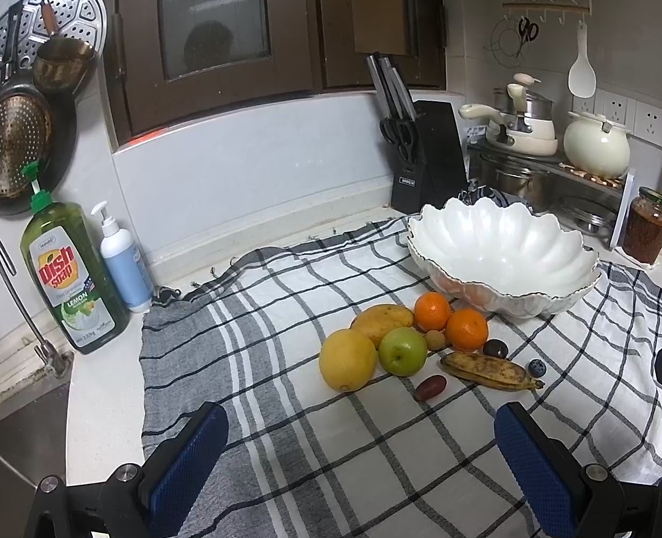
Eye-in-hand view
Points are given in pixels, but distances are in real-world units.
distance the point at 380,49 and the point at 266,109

About 33.3 cm

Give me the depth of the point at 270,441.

About 26.1 cm

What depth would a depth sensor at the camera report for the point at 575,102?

About 55.2 cm

